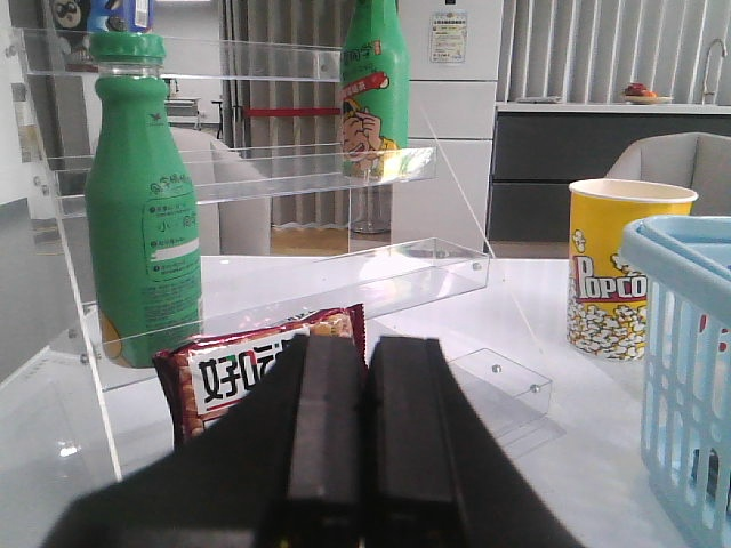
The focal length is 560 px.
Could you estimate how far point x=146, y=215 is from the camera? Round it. 34 cm
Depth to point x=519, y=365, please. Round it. 58 cm
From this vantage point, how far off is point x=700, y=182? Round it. 161 cm
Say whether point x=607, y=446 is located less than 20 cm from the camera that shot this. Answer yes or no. no
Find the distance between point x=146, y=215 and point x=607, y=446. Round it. 39 cm
